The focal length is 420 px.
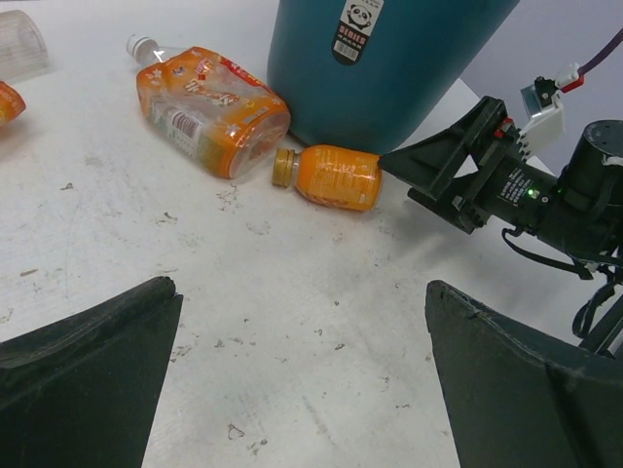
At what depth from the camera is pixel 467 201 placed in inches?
15.62

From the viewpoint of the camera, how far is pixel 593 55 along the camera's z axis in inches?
24.63

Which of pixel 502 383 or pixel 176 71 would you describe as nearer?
pixel 502 383

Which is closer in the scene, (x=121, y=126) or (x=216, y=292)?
(x=216, y=292)

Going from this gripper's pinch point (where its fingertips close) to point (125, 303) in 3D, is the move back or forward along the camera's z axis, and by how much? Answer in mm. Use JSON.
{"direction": "back", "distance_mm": 37}

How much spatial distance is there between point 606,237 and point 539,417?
0.332m

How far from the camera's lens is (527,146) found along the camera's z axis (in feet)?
1.328

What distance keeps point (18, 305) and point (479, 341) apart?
1.176 feet

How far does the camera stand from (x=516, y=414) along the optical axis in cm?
8.0

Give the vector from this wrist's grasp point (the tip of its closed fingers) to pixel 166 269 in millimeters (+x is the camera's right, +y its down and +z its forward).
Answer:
(-128, 14, 237)

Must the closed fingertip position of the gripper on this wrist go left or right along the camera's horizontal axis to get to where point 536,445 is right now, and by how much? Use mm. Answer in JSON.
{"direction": "right", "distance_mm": 44}

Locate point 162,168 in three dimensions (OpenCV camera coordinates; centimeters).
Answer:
(-15.7, -6.9, 44.4)

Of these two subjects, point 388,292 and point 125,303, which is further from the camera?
point 388,292

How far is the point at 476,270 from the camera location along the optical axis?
51.1 centimetres

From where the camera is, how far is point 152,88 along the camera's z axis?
43.3 centimetres

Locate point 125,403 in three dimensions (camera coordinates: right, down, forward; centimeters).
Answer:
(-4.8, 4.4, 10.8)

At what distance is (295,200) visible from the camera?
18.83 inches

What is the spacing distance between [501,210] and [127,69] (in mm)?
446

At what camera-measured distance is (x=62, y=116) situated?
43.7cm

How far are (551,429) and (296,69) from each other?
0.427 metres

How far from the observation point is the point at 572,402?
0.205 feet

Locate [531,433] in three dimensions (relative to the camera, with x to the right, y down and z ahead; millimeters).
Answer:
(40, 36, 75)

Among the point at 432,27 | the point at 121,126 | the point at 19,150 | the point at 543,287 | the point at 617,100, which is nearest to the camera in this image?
the point at 432,27

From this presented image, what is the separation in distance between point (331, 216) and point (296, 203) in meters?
0.043

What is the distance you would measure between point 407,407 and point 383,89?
305mm

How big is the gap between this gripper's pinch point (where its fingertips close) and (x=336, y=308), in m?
0.279

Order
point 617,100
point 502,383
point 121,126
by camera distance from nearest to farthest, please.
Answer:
point 502,383 < point 121,126 < point 617,100
